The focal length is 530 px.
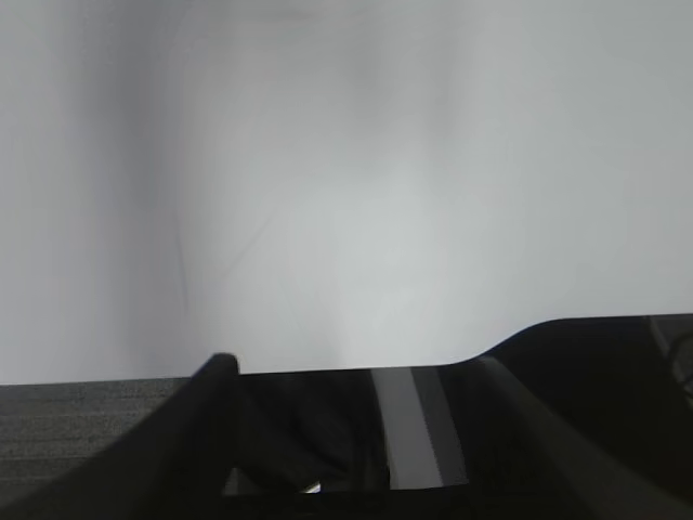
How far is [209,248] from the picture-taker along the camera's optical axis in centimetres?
26.1

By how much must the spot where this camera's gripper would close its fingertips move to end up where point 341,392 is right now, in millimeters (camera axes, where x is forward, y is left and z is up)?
(174, 5, -51)

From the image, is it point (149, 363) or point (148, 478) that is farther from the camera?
point (149, 363)

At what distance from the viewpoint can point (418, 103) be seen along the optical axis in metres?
0.239

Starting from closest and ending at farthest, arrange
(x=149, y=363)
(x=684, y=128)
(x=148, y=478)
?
(x=148, y=478) < (x=684, y=128) < (x=149, y=363)

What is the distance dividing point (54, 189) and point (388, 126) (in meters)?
0.158

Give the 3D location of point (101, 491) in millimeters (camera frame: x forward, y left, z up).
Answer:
(69, 31, -32)

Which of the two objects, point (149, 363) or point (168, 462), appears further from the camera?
point (149, 363)

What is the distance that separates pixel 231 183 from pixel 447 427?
179 mm

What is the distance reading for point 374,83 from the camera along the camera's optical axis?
9.32 inches

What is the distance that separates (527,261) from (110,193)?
0.203 meters

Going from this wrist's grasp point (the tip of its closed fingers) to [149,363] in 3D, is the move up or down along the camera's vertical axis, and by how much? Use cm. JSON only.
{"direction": "down", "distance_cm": 3.2}

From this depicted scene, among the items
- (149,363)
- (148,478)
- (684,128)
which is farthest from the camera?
(149,363)

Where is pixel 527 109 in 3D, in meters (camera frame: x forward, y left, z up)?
(0.240, -0.081, 0.059)

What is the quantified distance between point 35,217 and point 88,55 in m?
0.081

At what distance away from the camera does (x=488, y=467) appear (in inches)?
4.10

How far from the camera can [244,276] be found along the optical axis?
10.45 inches

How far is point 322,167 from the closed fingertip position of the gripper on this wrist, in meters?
0.145

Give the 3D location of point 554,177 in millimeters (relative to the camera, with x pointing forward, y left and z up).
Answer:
(249, -97, 30)

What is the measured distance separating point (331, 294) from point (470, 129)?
10.3 cm

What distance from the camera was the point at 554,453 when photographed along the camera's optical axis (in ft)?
0.268

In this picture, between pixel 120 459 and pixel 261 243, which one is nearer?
pixel 120 459

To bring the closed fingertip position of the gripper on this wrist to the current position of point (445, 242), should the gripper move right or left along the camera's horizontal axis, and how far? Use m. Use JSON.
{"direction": "right", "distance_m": 0.046}

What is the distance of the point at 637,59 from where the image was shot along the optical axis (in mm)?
233

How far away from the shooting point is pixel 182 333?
0.275m

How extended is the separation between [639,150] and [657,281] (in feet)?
0.220

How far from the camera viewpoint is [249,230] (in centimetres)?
25.8
